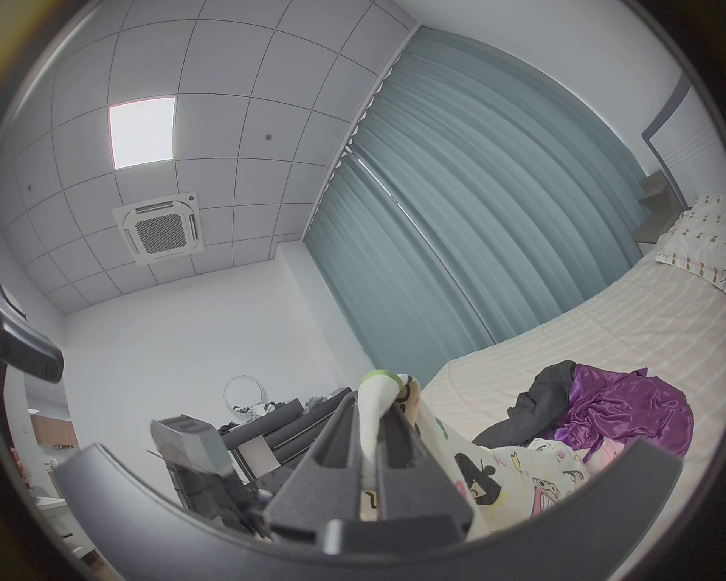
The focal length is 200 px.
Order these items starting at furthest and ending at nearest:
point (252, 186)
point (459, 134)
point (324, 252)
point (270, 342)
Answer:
1. point (324, 252)
2. point (270, 342)
3. point (252, 186)
4. point (459, 134)

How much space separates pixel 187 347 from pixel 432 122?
3587mm

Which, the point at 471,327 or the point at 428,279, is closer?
the point at 471,327

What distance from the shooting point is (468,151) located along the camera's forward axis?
1161 millimetres

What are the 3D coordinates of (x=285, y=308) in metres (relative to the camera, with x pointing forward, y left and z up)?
(2.896, 1.191, -0.278)

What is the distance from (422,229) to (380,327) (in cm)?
126.2

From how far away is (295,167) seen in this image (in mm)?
1970

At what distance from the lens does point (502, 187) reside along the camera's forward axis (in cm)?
108.6

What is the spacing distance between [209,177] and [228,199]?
1.228 feet

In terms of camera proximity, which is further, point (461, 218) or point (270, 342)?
point (270, 342)

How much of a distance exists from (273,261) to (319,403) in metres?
2.385

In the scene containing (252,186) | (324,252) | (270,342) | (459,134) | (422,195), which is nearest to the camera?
(459,134)

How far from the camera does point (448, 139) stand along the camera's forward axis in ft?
4.036

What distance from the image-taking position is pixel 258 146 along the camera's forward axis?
4.953ft

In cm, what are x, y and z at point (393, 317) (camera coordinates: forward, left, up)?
(215.9, -35.1, -29.8)

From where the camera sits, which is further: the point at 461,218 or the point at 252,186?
the point at 252,186

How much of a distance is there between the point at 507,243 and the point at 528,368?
908 mm

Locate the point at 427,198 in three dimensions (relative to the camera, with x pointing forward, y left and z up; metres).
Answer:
(1.522, -0.556, 0.784)

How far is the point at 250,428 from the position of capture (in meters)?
1.592

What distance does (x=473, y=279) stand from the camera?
1429 millimetres

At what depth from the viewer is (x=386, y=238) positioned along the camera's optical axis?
6.423ft

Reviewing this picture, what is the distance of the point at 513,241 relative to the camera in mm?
1139

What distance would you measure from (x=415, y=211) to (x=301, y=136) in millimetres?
1431
